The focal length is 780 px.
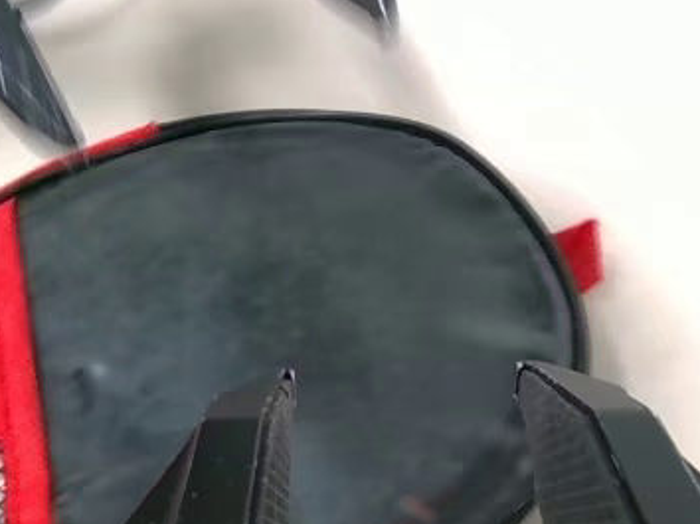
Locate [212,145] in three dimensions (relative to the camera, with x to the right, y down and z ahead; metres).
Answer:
(-0.043, -0.036, 0.247)

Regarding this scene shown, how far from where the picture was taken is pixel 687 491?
0.223 feet

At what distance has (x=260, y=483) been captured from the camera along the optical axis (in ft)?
0.231

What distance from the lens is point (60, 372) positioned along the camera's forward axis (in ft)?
0.673

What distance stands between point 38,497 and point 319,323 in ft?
0.272

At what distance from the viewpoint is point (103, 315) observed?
0.705 feet

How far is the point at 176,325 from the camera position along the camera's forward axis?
0.212 meters

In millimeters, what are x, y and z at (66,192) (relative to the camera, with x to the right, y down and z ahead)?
(-87, -21, 238)

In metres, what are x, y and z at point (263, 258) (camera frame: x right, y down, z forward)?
(-0.024, -0.001, 0.221)

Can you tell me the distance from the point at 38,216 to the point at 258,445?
0.597ft

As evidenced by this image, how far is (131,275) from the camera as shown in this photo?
22.2 centimetres

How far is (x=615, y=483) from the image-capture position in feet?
0.228

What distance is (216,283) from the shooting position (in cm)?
21.8

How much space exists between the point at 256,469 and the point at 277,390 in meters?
0.018

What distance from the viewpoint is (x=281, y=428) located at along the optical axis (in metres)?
0.089
